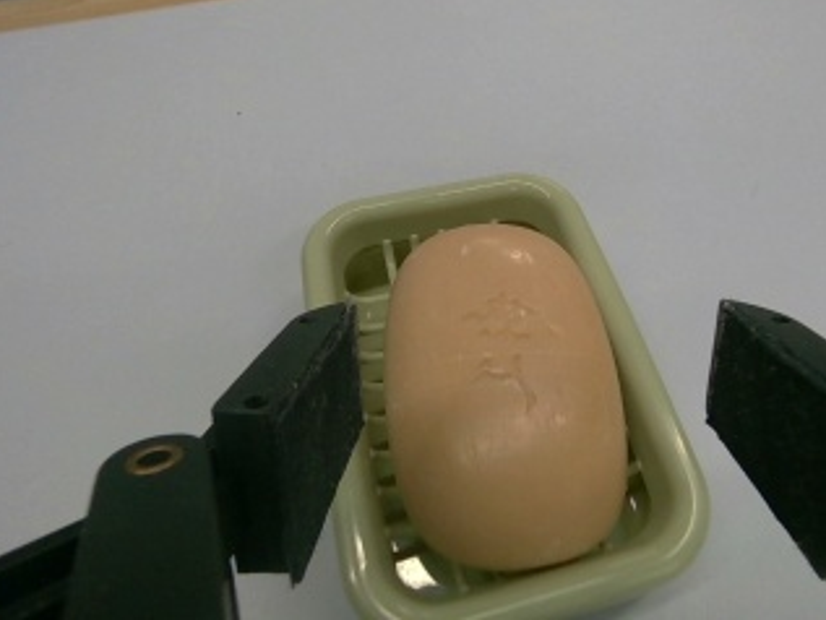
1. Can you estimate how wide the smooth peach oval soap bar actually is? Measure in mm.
~54 mm
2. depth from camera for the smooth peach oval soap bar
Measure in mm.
~125 mm
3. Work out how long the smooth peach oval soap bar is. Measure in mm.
~85 mm
